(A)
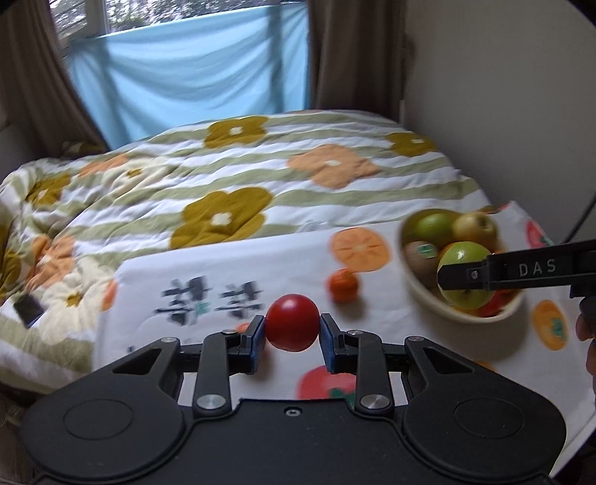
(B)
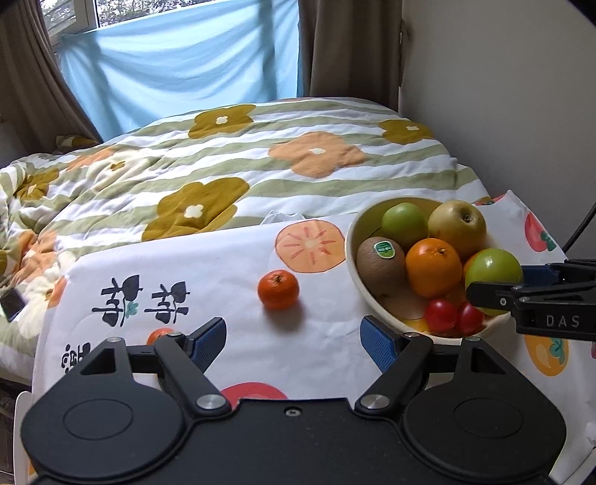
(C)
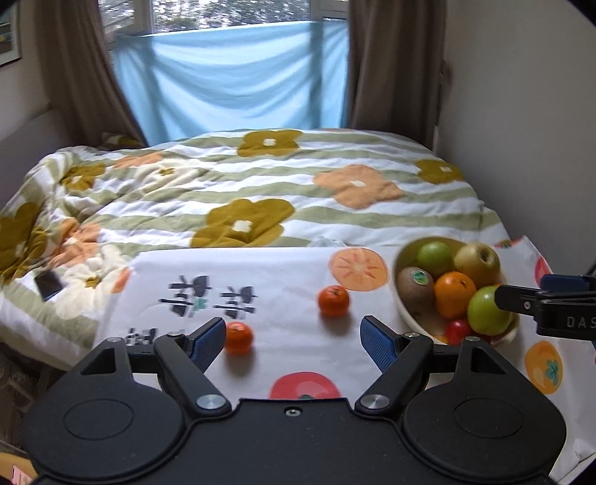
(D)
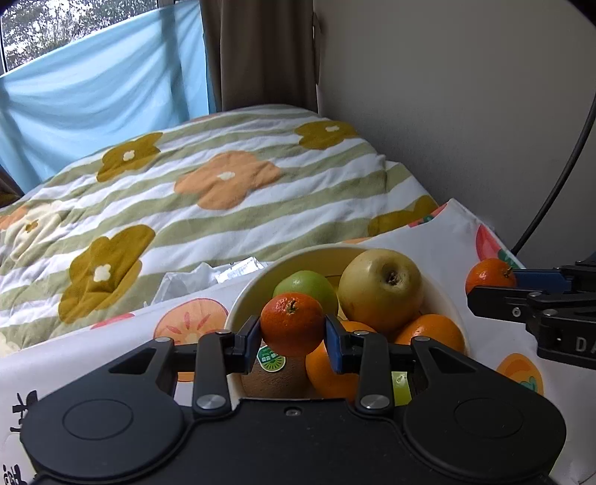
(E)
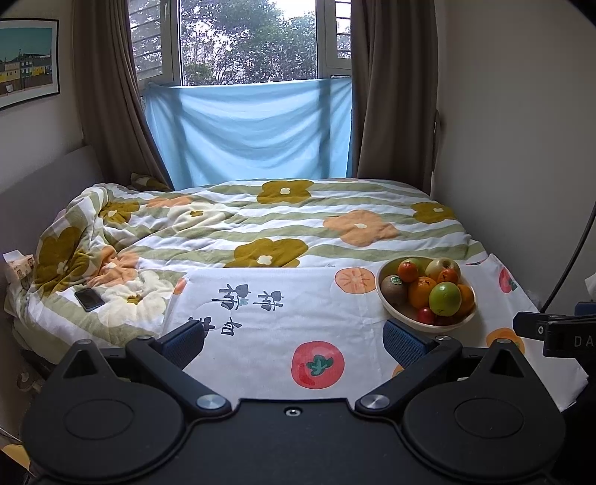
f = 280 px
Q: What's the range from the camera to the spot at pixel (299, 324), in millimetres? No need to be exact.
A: ~442 millimetres.
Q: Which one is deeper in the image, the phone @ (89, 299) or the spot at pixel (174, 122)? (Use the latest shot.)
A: The spot at pixel (174, 122).
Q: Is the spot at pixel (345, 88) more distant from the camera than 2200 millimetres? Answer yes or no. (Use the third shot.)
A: No.
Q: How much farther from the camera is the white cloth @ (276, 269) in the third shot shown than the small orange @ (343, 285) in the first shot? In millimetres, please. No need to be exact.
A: 83 millimetres.
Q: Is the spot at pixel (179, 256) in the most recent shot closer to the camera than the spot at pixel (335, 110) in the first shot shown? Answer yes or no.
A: Yes.
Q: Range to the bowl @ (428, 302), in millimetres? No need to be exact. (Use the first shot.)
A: ~280 millimetres.
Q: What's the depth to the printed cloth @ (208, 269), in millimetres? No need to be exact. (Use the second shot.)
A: ~300 millimetres.
